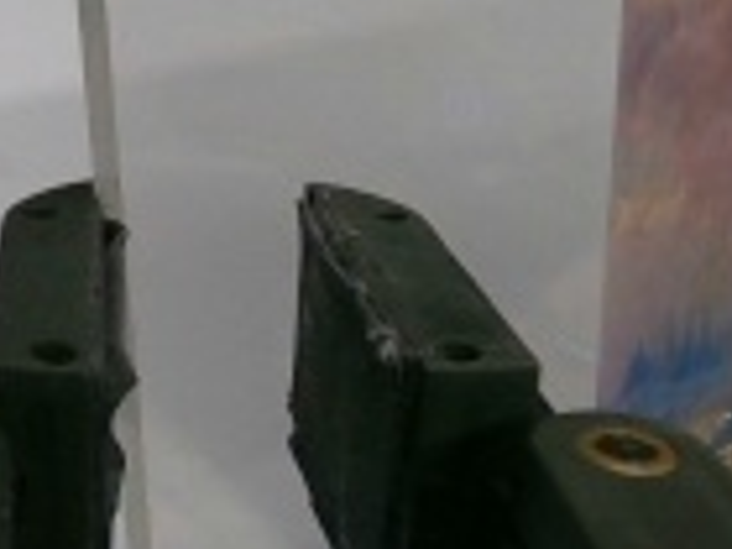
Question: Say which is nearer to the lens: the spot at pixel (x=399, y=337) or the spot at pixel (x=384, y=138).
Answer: the spot at pixel (x=399, y=337)

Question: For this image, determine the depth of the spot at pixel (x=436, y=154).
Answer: 0.133 m

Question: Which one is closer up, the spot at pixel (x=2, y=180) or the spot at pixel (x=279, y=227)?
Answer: the spot at pixel (x=279, y=227)

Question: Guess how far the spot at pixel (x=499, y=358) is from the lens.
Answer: 0.086 m

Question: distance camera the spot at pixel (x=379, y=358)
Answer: 0.089 m

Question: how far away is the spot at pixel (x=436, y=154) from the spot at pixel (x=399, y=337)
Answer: 0.048 m

